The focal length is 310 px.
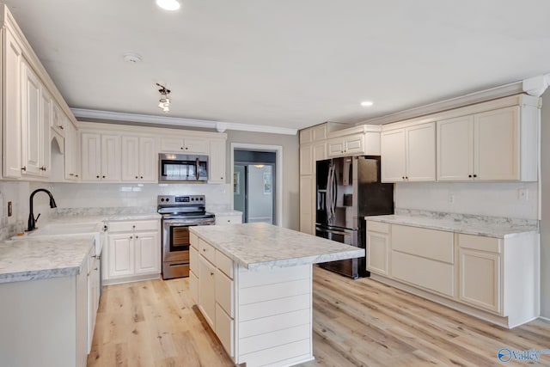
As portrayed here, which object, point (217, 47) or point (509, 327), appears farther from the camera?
point (509, 327)

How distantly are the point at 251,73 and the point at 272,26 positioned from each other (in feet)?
2.82

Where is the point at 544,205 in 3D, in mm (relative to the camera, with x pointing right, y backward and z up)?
(2558, -2936, -212)

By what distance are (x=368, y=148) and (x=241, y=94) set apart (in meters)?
1.90

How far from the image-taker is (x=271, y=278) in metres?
2.13

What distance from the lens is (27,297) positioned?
1.52 metres

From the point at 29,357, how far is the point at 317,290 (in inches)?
112

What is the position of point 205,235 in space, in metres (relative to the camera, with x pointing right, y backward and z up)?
(-0.60, -2.70, -0.46)

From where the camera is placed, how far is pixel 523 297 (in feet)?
9.52

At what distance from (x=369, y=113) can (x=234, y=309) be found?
343cm

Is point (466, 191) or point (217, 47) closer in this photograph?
point (217, 47)

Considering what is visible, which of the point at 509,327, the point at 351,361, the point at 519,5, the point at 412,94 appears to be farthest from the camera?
the point at 412,94

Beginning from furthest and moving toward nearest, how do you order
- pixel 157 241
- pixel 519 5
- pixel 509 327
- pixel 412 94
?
1. pixel 157 241
2. pixel 412 94
3. pixel 509 327
4. pixel 519 5

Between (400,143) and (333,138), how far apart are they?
1.06m

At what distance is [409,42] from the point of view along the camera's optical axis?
7.18 feet

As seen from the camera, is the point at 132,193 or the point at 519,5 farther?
the point at 132,193

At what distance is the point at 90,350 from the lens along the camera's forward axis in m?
2.38

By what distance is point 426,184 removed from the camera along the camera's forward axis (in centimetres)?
405

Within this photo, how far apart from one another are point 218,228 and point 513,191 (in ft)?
9.88

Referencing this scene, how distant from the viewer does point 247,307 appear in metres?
2.07

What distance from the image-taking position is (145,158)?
438 cm

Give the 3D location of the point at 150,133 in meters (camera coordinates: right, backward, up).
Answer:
(-1.77, -4.41, 0.71)

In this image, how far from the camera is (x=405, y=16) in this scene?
1862mm
